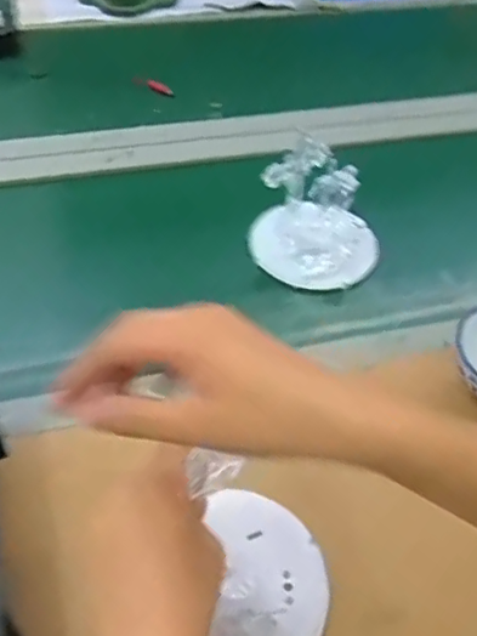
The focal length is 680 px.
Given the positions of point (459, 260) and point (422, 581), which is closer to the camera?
point (422, 581)

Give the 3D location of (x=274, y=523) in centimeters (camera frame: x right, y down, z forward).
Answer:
(2.6, 14.2, 48.8)

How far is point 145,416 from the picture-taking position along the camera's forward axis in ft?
1.00

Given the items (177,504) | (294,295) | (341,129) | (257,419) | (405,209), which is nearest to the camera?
(257,419)

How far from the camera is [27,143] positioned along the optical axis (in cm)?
80.9

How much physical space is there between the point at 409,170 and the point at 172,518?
75.7 cm

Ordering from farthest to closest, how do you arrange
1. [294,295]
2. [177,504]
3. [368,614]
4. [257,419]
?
[294,295]
[368,614]
[177,504]
[257,419]

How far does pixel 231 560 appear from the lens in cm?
46.9

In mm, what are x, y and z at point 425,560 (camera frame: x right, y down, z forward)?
(126, 161, 469)

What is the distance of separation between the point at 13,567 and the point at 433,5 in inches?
43.63

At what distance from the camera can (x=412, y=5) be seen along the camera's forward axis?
1.14m

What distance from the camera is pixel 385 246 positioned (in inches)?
42.78

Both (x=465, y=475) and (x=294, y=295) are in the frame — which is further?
(x=294, y=295)

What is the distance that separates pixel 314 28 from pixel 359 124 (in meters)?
0.34

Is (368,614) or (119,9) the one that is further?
(119,9)

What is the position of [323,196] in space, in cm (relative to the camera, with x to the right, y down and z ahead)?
(8.9, -12.8, 70.0)

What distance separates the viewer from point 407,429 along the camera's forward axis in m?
0.29

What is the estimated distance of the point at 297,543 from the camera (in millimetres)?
482

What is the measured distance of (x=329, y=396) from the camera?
0.30 m

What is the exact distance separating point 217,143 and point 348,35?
1.543 ft

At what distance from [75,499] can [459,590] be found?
0.27 metres

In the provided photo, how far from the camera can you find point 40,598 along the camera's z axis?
1.534 feet

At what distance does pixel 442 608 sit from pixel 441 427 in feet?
0.72
